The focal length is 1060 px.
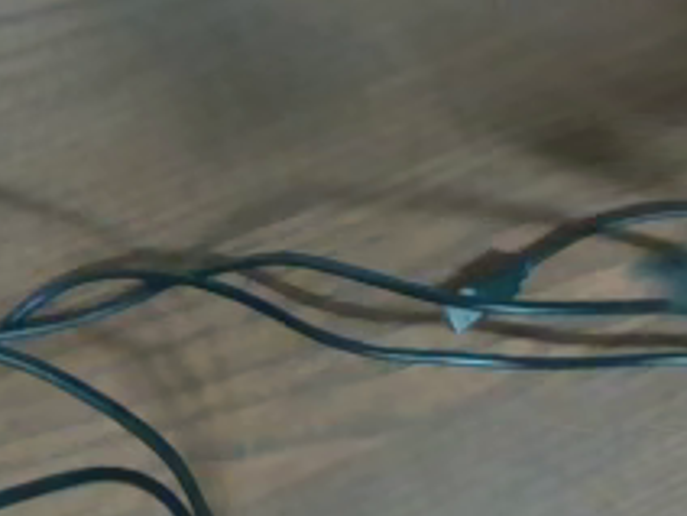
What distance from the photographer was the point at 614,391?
384 mm

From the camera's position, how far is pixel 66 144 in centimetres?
41.2

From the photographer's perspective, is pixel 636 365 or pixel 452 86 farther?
pixel 452 86

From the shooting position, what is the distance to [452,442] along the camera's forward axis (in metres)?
0.379

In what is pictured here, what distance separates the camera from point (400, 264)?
15.64 inches

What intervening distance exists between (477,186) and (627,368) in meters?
0.085

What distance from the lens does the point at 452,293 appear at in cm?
39.3

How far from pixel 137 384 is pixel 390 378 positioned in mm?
92

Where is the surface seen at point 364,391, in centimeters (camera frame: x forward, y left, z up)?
(38.5, -0.7, -4.7)

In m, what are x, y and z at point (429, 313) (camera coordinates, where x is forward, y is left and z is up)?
(0.392, -0.031, -0.020)

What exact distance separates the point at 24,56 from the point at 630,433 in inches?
10.85

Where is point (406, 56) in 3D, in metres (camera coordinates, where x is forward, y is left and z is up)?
(0.420, -0.025, 0.081)

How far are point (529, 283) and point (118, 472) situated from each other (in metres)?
0.164

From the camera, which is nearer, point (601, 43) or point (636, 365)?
point (636, 365)

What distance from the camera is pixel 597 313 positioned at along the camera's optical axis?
0.391 meters

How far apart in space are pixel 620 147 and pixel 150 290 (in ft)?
0.615

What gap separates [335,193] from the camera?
1.329 feet

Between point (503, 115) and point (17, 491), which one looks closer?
point (17, 491)

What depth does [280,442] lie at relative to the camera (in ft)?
1.246

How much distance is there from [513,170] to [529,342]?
66 mm

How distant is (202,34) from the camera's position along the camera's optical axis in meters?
0.424
